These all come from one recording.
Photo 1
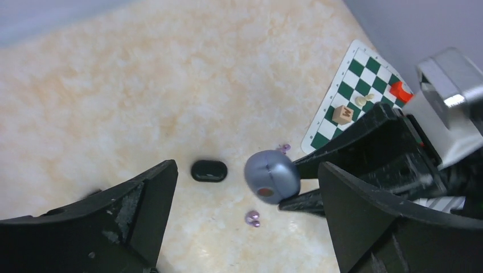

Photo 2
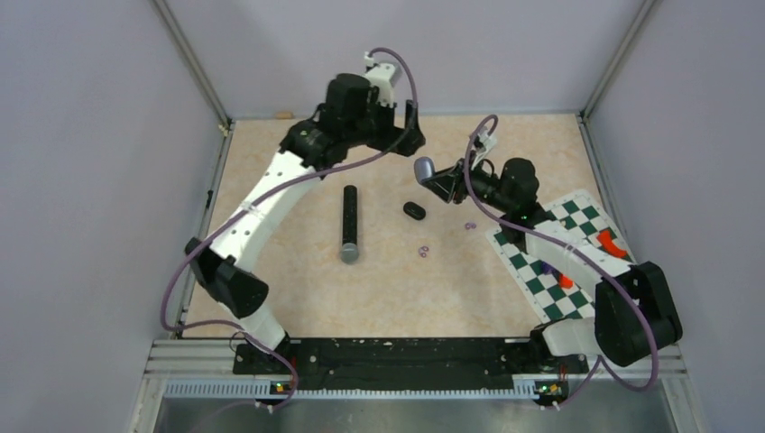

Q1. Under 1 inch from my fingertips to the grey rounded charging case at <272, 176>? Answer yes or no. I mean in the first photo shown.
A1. no

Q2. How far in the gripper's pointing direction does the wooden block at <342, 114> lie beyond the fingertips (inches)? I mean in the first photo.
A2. 11.6 inches

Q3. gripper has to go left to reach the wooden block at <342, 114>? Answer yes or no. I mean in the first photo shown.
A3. no

